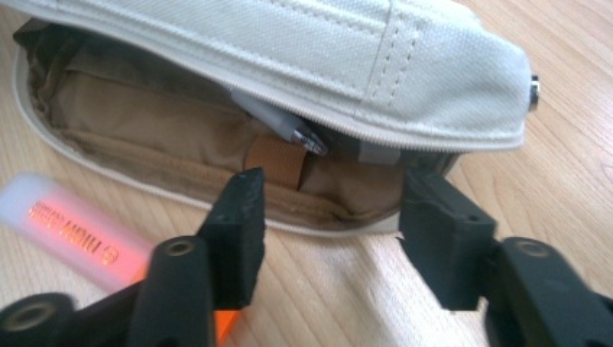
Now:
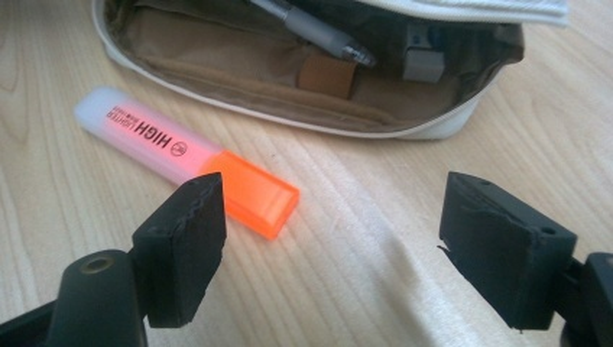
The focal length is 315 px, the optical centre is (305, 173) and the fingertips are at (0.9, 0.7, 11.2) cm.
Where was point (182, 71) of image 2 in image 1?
[119, 151]
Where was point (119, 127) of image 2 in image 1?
[42, 228]
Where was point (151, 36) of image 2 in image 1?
[84, 106]
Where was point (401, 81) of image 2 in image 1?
[356, 164]
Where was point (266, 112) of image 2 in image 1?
[210, 201]
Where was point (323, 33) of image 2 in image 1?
[271, 114]
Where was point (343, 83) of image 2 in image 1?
[293, 169]
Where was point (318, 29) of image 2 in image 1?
[266, 108]
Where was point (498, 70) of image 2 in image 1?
[456, 157]
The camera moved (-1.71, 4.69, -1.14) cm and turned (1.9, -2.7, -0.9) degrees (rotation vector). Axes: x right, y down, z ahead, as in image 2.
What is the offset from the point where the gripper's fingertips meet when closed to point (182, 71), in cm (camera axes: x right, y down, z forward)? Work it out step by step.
Same point in image 1: (119, 151)
Lens distortion: small
With the camera's turn undone = (119, 151) rotated by (-1.9, 2.7, 0.9) degrees = (139, 159)
Disparity in y = 159 - 71 = 88 px
Pixels from centre = 159 - 173 = -14 px
Depth = (focal length × move down - pixels from centre × move ahead) / disparity = (315 × 4.69 - (-14) × (-1.14)) / 88 = (1477.35 - 15.96) / 88 = 1461.39 / 88 = 16.6 cm
Right of the camera = (x - centre x) × depth / focal length = (182 - 305) × 16.6 / 315 = -6.5 cm
Down from the camera = (y - centre y) × depth / focal length = (71 - 173) × 16.6 / 315 = -5.4 cm
Offset = (right, down, depth) - fingertips = (-6.5, -5.4, 16.6) - (0.9, 0.7, 11.2) = (-7.4, -6.1, 5.4) cm
Between the fingers? no
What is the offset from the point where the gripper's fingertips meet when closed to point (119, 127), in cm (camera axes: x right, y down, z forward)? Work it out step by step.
Same point in image 1: (42, 228)
Lens distortion: small
With the camera's turn undone = (42, 228) rotated by (-1.9, 2.7, 0.9) degrees = (64, 233)
Disparity in y = 233 - 127 = 106 px
Pixels from centre = 233 - 173 = 60 px
Depth = (focal length × move down - pixels from centre × move ahead) / disparity = (315 × 4.69 - 60 × (-1.14)) / 106 = (1477.35 - (-68.4)) / 106 = 1545.75 / 106 = 14.6 cm
Right of the camera = (x - centre x) × depth / focal length = (119 - 305) × 14.6 / 315 = -8.6 cm
Down from the camera = (y - centre y) × depth / focal length = (127 - 173) × 14.6 / 315 = -2.1 cm
Offset = (right, down, depth) - fingertips = (-8.6, -2.1, 14.6) - (0.9, 0.7, 11.2) = (-9.5, -2.8, 3.4) cm
Between the fingers? no
